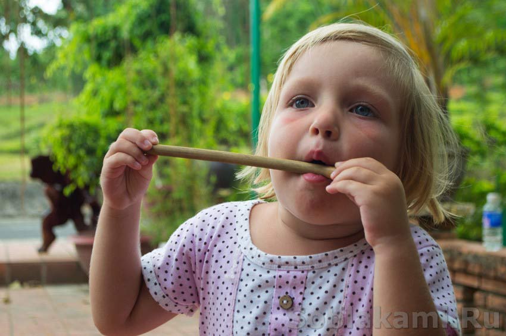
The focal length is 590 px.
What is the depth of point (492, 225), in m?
2.877
